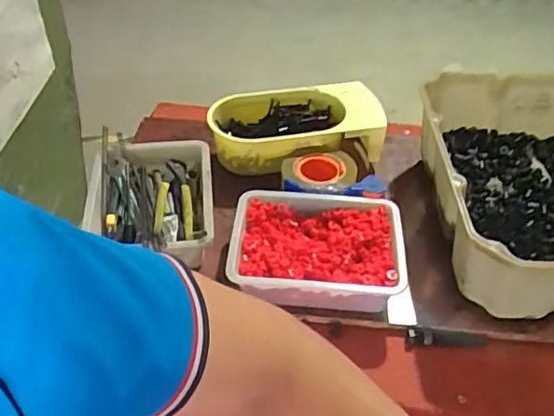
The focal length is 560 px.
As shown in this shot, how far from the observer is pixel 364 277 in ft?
2.44

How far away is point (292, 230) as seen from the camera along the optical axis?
815mm

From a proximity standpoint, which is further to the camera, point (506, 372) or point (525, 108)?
point (525, 108)

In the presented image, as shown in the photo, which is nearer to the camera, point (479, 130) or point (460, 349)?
point (460, 349)

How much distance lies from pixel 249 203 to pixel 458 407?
1.263 feet

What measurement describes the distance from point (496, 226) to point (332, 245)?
0.846ft

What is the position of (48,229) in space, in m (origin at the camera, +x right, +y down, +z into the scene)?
(-0.090, 0.009, 0.222)

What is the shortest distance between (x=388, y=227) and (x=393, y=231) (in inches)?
0.49

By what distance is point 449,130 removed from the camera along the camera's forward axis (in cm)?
100.4

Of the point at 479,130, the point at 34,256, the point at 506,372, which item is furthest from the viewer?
the point at 479,130

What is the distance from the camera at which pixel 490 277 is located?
693 mm

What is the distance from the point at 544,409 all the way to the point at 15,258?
677 mm

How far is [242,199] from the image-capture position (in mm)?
832

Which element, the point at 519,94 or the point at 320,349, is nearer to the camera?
the point at 320,349

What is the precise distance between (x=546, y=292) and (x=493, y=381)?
5.06 inches

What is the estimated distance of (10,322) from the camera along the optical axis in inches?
7.68

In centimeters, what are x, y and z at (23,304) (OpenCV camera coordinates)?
(-8.9, 3.4, 19.8)

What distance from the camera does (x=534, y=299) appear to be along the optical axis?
710 millimetres

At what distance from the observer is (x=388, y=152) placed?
1029 millimetres

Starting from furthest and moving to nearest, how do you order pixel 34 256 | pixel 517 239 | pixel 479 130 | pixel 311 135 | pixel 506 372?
pixel 479 130 > pixel 311 135 > pixel 517 239 > pixel 506 372 > pixel 34 256

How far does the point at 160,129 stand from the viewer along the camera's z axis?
3.551 ft

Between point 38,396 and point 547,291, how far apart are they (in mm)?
645

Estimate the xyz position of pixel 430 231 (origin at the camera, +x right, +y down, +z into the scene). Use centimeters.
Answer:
(25.3, 3.9, 92.8)
